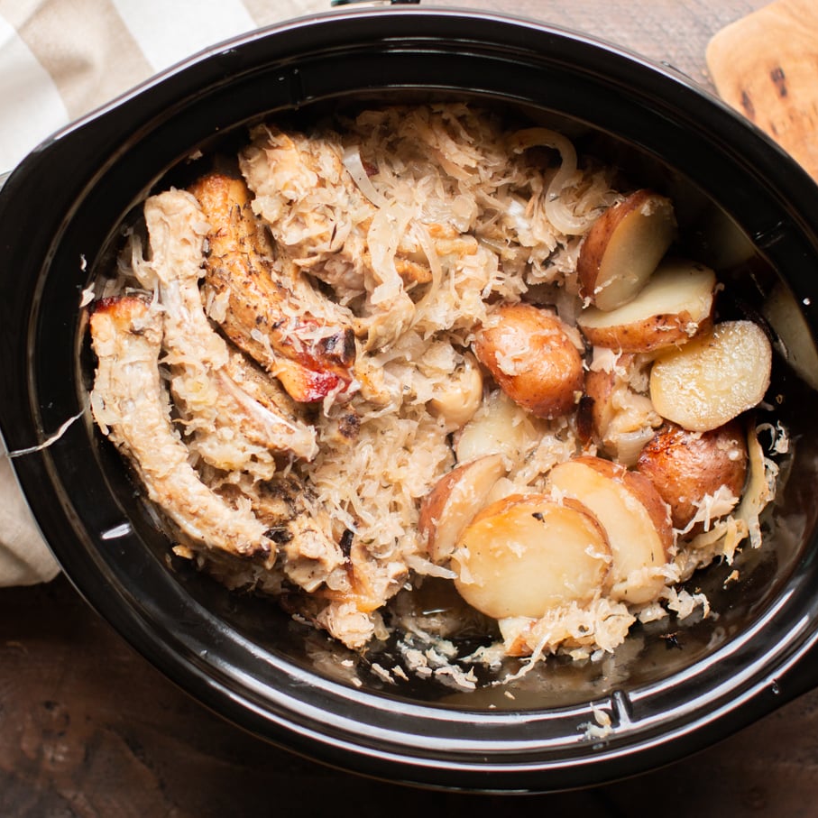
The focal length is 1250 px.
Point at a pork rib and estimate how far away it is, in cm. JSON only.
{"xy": [207, 360], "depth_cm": 49.1}
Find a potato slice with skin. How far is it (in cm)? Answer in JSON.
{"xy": [531, 557], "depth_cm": 51.6}
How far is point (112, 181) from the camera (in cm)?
45.8
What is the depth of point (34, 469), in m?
0.47
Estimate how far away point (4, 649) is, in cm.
61.6
